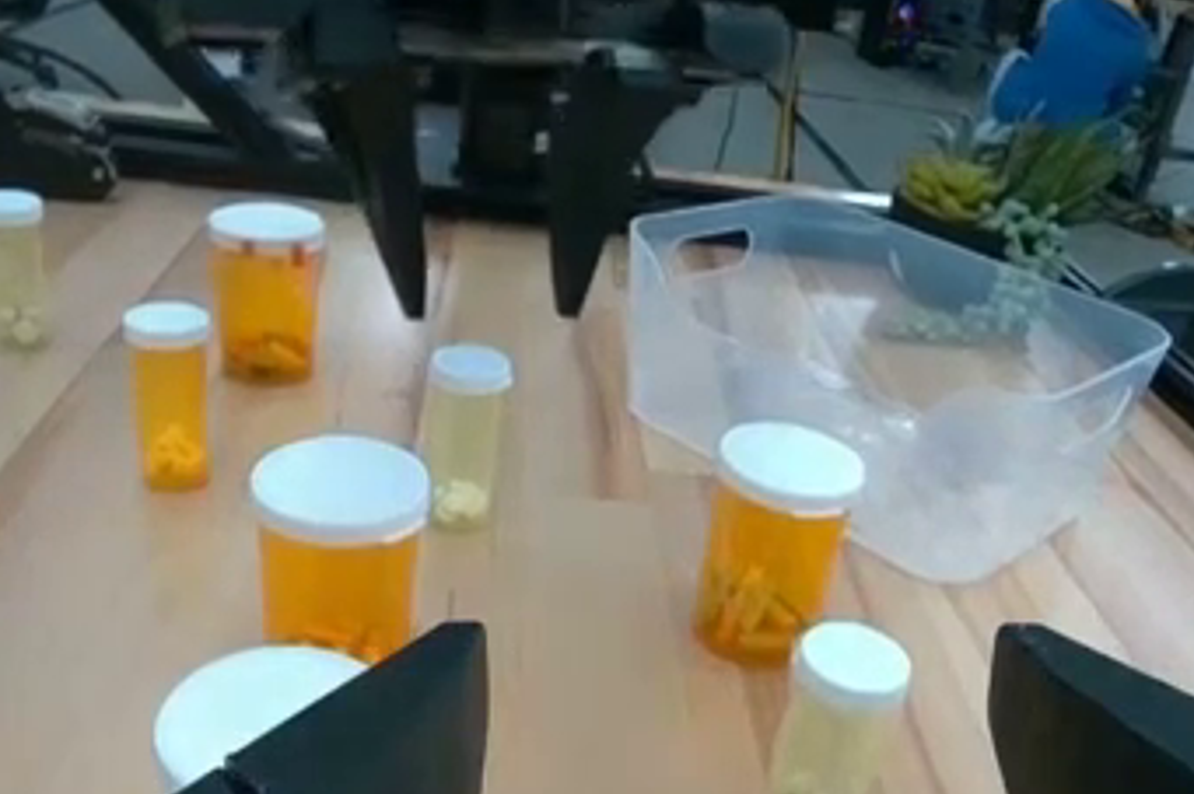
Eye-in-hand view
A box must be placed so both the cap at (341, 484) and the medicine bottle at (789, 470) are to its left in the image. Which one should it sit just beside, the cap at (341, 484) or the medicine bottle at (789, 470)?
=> The medicine bottle.
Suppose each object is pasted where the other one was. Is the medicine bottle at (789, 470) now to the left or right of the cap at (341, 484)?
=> Left.
